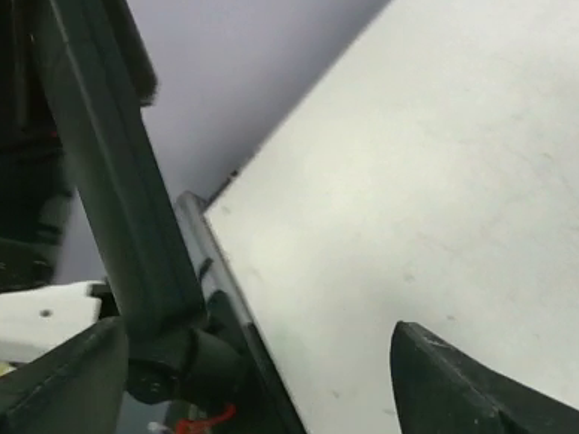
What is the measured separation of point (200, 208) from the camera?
2.422ft

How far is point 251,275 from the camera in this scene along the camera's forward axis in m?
0.591

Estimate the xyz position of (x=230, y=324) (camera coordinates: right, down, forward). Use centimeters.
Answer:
(-5.7, 10.4, 56.2)

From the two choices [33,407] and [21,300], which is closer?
[33,407]

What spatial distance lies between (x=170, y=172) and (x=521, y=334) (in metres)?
0.505

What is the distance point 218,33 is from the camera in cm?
67.5

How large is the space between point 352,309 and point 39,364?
0.388m

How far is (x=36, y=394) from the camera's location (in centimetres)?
9.1

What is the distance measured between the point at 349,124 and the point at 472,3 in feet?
0.505

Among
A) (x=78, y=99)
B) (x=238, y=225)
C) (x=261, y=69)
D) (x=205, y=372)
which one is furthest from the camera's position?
(x=261, y=69)

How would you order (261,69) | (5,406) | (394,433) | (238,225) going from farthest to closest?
(261,69), (238,225), (394,433), (5,406)

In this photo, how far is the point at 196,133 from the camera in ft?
2.413

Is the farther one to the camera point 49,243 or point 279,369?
point 279,369

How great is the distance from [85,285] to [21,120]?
30.7 cm

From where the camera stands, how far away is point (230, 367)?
0.504 metres

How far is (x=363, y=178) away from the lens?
54.6 cm

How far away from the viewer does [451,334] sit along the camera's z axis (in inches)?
16.03

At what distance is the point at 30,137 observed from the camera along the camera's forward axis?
6.90 inches

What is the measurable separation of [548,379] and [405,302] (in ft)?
0.406

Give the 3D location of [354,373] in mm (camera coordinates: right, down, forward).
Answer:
(50, 120, 446)

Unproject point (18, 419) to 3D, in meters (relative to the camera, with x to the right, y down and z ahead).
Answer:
(-0.040, 0.030, 0.083)

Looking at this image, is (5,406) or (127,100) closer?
(5,406)

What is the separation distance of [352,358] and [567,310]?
162 mm
